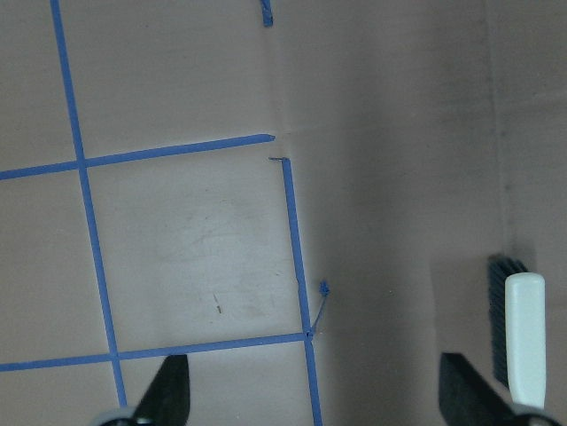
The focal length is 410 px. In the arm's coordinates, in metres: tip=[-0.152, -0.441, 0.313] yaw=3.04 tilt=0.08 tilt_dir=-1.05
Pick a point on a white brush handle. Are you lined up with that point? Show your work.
White brush handle: at (526, 286)
Where the gripper would land: (311, 249)
Gap right in the image ~ 0.220 m
Gap up in the image ~ -0.034 m
Image right, in the arm's axes = (cos(yaw), sin(yaw)) = (cos(3.04), sin(3.04)) = (-0.995, 0.101)
Image up, in the arm's axes = (-sin(yaw), cos(yaw)) = (-0.101, -0.995)
Move = gap right * image right + gap up * image up = 0.220 * (-0.995, 0.101) + (-0.034) * (-0.101, -0.995) = (-0.215, 0.056) m
Target = tip + move = (-0.152, -0.441) + (-0.215, 0.056) = (-0.367, -0.385) m
Length of the move = sqrt((-0.215)**2 + 0.056**2) = 0.222 m
Lined up (within 0.02 m)? 0.222 >= 0.02, so no
